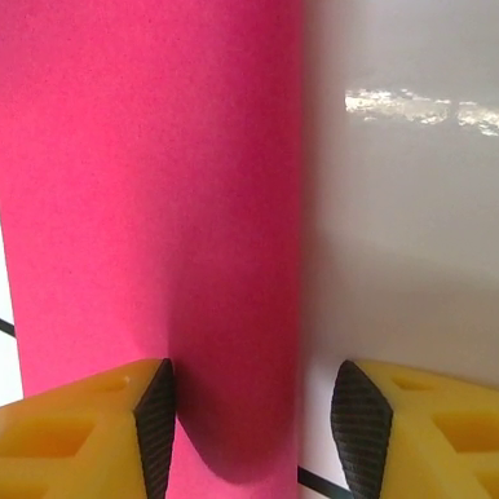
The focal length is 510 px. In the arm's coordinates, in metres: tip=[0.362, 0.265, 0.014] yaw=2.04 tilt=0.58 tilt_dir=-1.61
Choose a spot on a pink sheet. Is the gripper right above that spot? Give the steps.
Pink sheet: at (136, 4)
Spot straight below the gripper: (263, 382)
Offset right in the picture ~ -0.023 m
Offset up in the picture ~ 0.068 m
Picture right, in the arm's axes = (cos(yaw), sin(yaw)) = (cos(2.04), sin(2.04)) = (-0.452, 0.892)
Picture up, in the arm's axes = (-sin(yaw), cos(yaw)) = (-0.892, -0.452)
Move = offset right * picture right + offset up * picture up = -0.023 * (-0.452, 0.892) + 0.068 * (-0.892, -0.452) = (-0.050, -0.051) m
Goal = tip + move = (0.362, 0.265) + (-0.050, -0.051) = (0.312, 0.214) m
Distance to move = sqrt((-0.050)**2 + (-0.051)**2) = 0.071 m
Lined up (within 0.02 m)? 0.071 >= 0.02, so no
